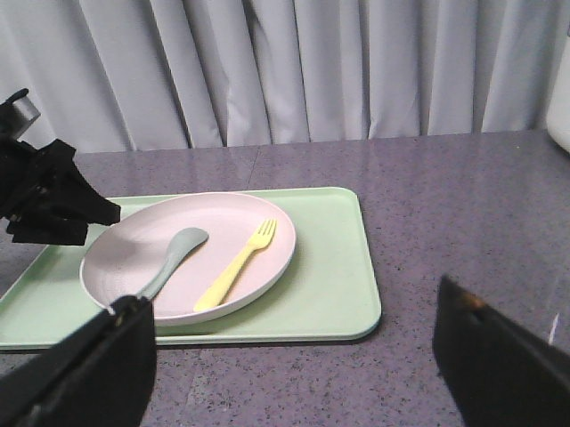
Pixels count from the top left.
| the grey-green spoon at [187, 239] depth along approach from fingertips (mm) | 359 |
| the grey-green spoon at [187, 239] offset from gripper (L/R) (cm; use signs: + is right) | -11 |
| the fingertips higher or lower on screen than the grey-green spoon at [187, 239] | lower |
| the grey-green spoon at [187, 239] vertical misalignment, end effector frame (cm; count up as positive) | -15 |
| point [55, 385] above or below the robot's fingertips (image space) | below |
